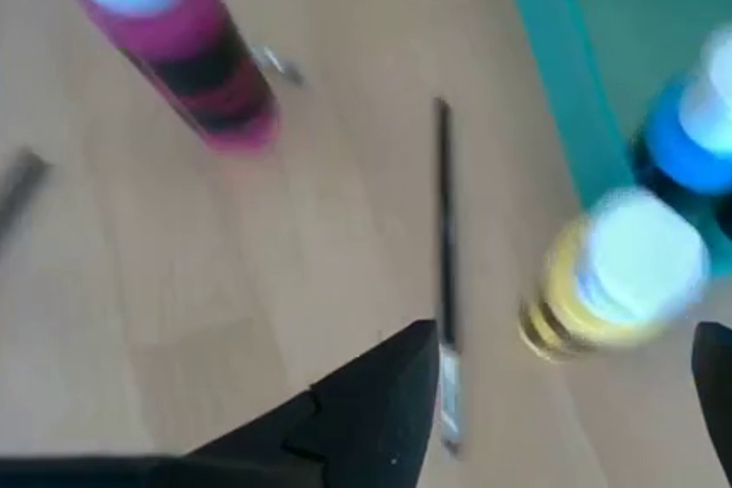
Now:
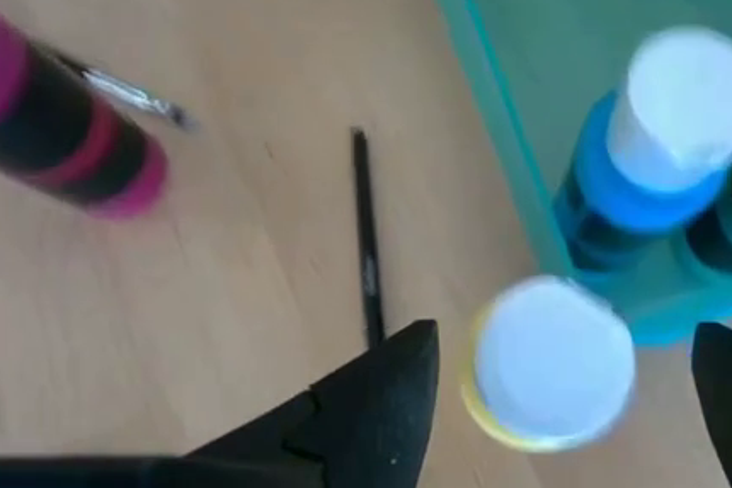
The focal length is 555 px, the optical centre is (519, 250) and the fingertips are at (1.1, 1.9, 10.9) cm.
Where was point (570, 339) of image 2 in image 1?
[661, 240]
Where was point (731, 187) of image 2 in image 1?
out of view
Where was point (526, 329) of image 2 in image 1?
[628, 234]
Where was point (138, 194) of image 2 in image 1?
[254, 136]
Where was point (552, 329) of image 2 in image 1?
[648, 230]
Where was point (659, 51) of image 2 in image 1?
out of view
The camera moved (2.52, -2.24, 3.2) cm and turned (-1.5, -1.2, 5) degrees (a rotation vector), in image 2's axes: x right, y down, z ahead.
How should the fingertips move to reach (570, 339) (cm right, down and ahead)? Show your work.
Match in image 1: (661, 240)
Lens distortion: small
Without the rotation = (661, 240) rotated by (1.5, 1.2, -5) degrees = (672, 212)
Shift in y = 212 − 339 = -127 px
Pixels from centre = 212 − 250 = -38 px
Depth = (focal length × move down − pixels from centre × move ahead) ÷ shift = (555 × (-2.24) − (-38) × 3.2) ÷ (-127) = (-1243.2 − (-121.6)) ÷ (-127) = -1121.6 ÷ (-127) = 8.8 cm
Right of the camera = (x − centre x) × depth ÷ focal length = (570 − 519) × 8.8 ÷ 555 = 0.8 cm
Down from the camera = (y − centre y) × depth ÷ focal length = (339 − 250) × 8.8 ÷ 555 = 1.4 cm
Offset = (right, down, depth) − fingertips = (0.8, 1.4, 8.8) − (1.1, 1.9, 10.9) = (-0.3, -0.5, -2.1) cm
Would closing now pinch that exact spot? maybe
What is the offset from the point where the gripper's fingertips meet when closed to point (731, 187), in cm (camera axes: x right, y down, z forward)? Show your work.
Match in image 1: out of view, so can't triangulate
Depth ≈ 15.3 cm
Right of the camera = (x − centre x) × depth ÷ focal length = (731 − 519) × 15.3 ÷ 555 = 5.8 cm
Down from the camera = (y − centre y) × depth ÷ focal length = (187 − 250) × 15.3 ÷ 555 = -1.7 cm
Offset = (right, down, depth) − fingertips = (5.8, -1.7, 15.3) − (1.1, 1.9, 10.9) = (4.7, -3.6, 4.4) cm
Would closing now pinch that exact spot? no
